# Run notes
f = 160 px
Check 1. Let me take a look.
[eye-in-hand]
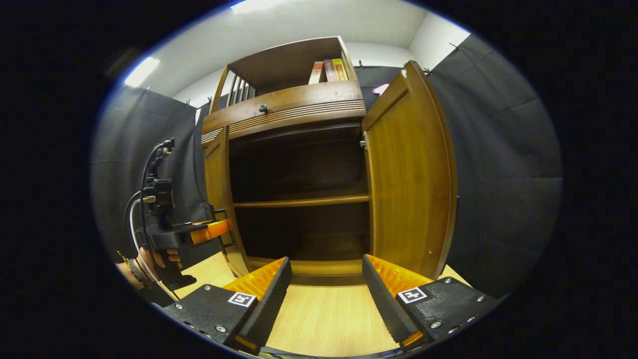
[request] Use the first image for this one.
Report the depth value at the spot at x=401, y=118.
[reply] 174 mm
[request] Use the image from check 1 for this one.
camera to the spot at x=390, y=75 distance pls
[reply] 849 mm
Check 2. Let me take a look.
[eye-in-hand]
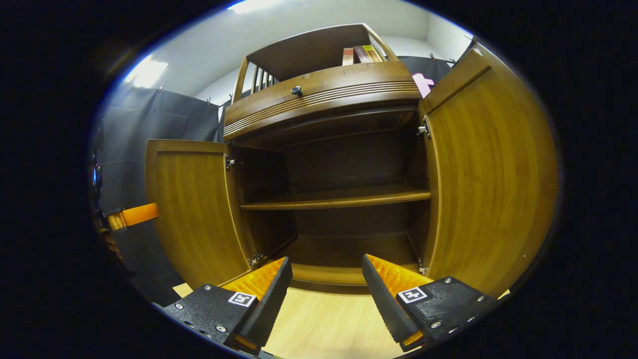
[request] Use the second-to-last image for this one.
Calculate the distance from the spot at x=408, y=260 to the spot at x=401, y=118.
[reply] 225 mm
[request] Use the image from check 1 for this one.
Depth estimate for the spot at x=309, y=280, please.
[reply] 563 mm
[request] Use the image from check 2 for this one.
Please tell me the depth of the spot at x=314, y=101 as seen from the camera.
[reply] 358 mm
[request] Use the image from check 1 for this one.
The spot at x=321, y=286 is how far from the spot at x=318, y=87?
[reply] 819 mm
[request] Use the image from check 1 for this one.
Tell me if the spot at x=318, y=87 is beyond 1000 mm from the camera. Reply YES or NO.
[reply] NO
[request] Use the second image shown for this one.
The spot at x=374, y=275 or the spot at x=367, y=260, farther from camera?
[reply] the spot at x=367, y=260
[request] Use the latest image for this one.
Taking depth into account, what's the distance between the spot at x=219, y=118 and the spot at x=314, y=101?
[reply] 1377 mm
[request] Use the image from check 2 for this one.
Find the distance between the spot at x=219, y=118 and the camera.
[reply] 1205 mm
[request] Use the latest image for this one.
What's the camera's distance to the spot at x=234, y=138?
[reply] 452 mm
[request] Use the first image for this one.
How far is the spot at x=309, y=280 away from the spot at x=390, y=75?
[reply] 1533 mm
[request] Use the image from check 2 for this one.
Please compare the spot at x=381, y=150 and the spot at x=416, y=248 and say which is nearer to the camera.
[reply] the spot at x=416, y=248
